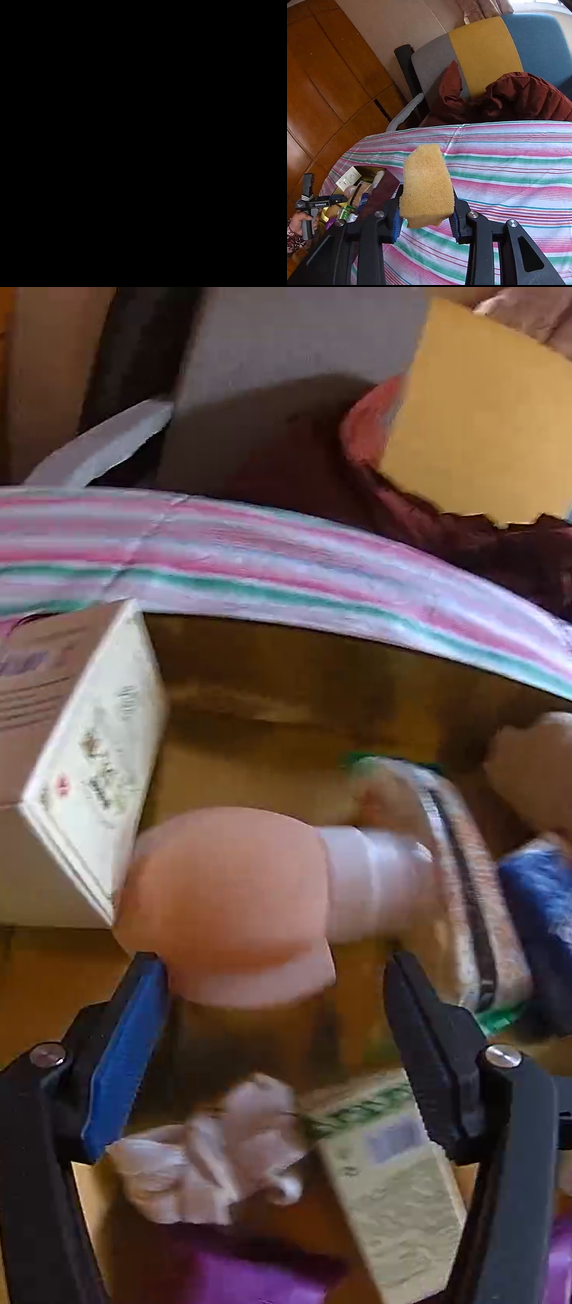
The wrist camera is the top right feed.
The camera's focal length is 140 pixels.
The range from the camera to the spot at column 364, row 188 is 13.7 inches.
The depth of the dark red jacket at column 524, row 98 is 14.4 inches.
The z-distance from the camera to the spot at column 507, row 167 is 8.9 inches.
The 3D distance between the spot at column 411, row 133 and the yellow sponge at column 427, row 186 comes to 17.6 inches.
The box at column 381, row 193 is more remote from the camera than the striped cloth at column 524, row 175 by 3.7 inches.
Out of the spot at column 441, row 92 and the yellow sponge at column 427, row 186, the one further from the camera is the spot at column 441, row 92.
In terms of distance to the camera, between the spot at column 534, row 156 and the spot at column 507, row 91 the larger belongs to the spot at column 507, row 91.
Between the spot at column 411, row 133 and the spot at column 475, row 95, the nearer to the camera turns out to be the spot at column 411, row 133.
